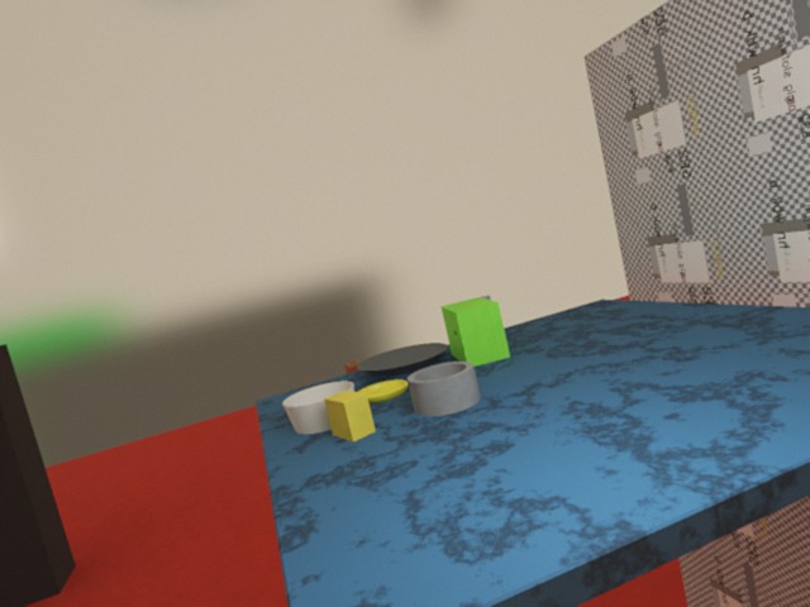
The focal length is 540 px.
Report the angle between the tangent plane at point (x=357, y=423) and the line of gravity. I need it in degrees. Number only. 0
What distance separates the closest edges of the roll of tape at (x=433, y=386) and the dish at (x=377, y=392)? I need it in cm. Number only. 6
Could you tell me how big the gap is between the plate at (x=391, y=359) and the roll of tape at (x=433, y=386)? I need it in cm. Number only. 16
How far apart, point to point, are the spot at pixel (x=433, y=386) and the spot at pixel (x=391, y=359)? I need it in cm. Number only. 41
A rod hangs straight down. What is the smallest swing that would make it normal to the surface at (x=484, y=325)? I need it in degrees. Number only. 90
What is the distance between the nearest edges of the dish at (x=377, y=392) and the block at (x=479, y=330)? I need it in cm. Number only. 12
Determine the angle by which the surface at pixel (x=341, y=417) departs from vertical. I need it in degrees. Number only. 1
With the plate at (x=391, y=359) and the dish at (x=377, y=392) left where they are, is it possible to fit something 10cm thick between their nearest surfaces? No.
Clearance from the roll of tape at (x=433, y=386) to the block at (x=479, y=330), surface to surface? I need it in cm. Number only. 14
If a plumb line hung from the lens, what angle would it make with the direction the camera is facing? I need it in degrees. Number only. 84
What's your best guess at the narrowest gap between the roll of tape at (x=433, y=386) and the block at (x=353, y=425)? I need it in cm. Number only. 7
